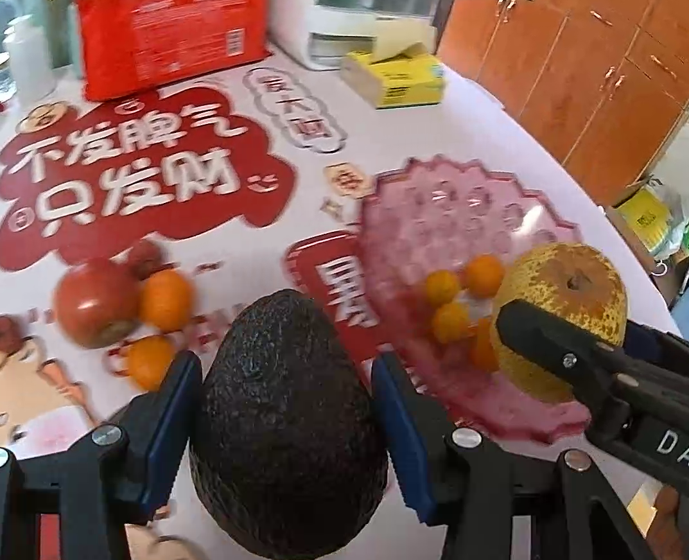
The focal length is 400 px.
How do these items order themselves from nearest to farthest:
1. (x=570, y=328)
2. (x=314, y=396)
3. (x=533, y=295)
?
(x=314, y=396) < (x=570, y=328) < (x=533, y=295)

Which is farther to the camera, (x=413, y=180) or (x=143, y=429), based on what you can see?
(x=413, y=180)

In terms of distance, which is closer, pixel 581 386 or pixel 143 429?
pixel 143 429

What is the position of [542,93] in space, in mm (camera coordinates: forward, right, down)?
(1627, 1023, -889)

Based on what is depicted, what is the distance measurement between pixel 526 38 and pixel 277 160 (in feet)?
6.124

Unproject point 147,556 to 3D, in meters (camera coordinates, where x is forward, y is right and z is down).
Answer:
(0.181, -0.114, 0.178)

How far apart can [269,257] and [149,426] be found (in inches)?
10.45

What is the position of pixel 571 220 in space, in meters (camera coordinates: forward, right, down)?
(0.498, 0.331, -0.079)

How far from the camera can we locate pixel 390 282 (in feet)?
1.008

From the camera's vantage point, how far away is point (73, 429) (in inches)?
8.22

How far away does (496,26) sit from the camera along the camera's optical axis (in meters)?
1.663

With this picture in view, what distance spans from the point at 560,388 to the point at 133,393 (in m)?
0.255

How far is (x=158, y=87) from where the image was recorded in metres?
0.447

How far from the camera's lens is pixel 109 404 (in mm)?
229

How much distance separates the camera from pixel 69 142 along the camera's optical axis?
0.353 meters

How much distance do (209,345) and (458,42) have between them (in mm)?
2288

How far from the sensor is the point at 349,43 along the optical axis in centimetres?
51.7

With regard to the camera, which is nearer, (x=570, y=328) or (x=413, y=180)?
(x=570, y=328)

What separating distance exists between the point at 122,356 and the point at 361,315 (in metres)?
0.191

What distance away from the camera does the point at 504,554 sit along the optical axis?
0.162 feet

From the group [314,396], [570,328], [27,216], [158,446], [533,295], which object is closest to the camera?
[158,446]

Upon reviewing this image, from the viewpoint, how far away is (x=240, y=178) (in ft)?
1.249

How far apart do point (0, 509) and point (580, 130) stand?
2.056 meters
